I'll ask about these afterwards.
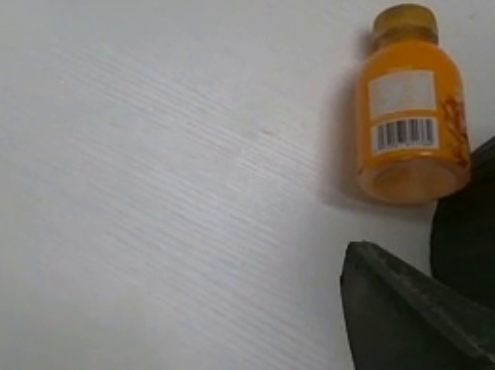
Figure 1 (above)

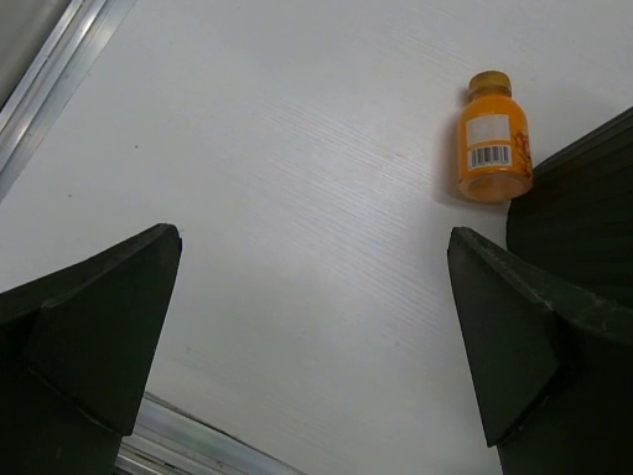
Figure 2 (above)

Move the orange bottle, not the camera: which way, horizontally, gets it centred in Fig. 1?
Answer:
Left.
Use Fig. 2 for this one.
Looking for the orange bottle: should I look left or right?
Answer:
Right.
